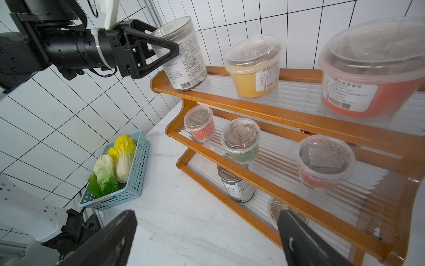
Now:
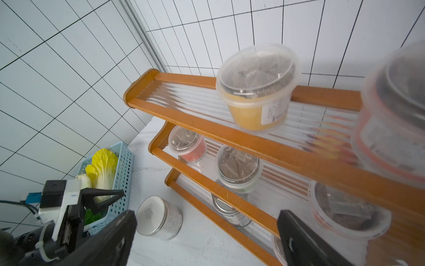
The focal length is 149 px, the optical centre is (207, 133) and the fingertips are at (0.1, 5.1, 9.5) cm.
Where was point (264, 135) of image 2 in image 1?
[259, 102]
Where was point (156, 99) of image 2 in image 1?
[176, 84]
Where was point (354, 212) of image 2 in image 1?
[328, 164]
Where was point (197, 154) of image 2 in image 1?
[207, 133]
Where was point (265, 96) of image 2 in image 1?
[257, 64]
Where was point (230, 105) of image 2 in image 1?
[233, 75]
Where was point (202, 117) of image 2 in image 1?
[213, 94]
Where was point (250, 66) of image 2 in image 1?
[249, 48]
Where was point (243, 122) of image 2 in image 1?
[243, 90]
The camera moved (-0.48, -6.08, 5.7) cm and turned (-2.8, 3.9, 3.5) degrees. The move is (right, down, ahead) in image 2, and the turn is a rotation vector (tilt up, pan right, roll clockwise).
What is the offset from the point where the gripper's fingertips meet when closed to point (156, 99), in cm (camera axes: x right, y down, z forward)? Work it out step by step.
Match in image 1: (176, 84)
Lens distortion: small, but non-square pixels can throw off triangulation
Depth by eye ≈ 30.5 cm
Right of the camera ≈ -10.5 cm
Down from the camera ≈ -6.5 cm
Offset = (right, down, depth) − fingertips = (-10.5, -6.5, 30.5) − (0.1, 5.1, 9.5) = (-10.6, -11.6, 21.0) cm
Would the fingertips close on that exact spot? no
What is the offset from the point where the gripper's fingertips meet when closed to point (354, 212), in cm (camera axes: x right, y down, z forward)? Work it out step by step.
Match in image 1: (328, 164)
Lens distortion: small
Corrected for the turn = (328, 164) rotated by (2.8, -3.9, -3.5) degrees = (313, 148)
Disparity in y = 148 − 212 = -64 px
Pixels from centre = 148 − 133 = 15 px
Depth = (focal length × move down − pixels from centre × move ahead) / disparity = (149 × (-6.08) − 15 × 5.7) / (-64) = (-905.92 − 85.5) / (-64) = -991.42 / (-64) = 15.5 cm
Right of the camera ≈ 15.4 cm
Down from the camera ≈ 7.8 cm
Offset = (right, down, depth) − fingertips = (15.4, 7.8, 15.5) − (0.1, 5.1, 9.5) = (15.3, 2.7, 6.0) cm
Would the fingertips close on that exact spot? no
